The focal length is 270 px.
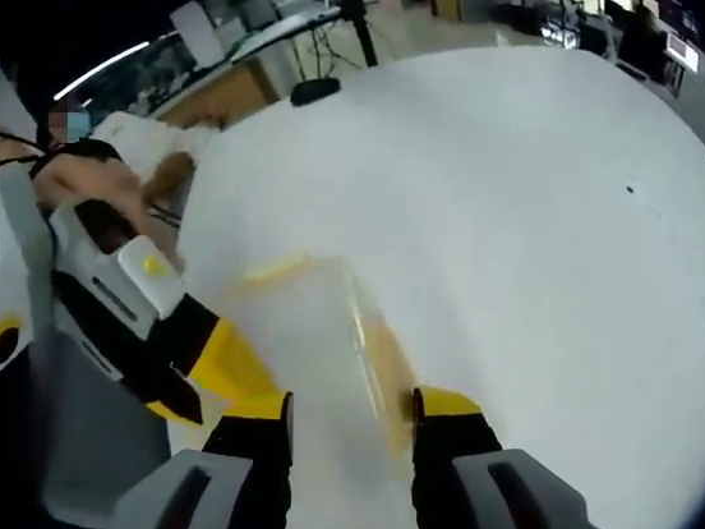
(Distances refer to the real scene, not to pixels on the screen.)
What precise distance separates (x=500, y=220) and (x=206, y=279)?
31.8 centimetres

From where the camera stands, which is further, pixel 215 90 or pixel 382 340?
pixel 215 90

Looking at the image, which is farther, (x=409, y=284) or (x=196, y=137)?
(x=196, y=137)

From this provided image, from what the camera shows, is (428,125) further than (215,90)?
No

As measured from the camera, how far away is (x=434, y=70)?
40.2 cm

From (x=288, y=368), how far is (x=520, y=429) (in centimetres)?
18.7

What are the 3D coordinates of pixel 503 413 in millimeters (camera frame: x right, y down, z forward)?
(105, 103, 146)

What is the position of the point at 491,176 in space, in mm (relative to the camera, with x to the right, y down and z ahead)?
(144, -90, 244)

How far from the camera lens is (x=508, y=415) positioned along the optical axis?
143 mm

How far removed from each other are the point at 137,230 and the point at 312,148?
0.29 m

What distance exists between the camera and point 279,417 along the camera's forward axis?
0.08m

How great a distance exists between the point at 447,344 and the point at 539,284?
0.09 m

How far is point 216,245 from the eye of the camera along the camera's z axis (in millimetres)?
309

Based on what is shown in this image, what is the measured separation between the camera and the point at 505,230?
0.21m

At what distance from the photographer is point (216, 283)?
27.8cm

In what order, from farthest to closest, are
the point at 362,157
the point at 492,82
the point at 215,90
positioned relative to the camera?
the point at 215,90 → the point at 492,82 → the point at 362,157

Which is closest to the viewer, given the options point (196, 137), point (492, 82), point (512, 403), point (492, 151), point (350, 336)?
point (512, 403)

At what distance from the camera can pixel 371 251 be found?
241mm

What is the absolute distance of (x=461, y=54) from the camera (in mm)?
434

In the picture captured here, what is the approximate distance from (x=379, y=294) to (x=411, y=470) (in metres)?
0.14

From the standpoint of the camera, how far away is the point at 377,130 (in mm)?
331

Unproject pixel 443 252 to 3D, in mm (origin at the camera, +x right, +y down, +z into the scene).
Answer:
(77, -10, 220)

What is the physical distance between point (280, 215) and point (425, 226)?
0.533 ft
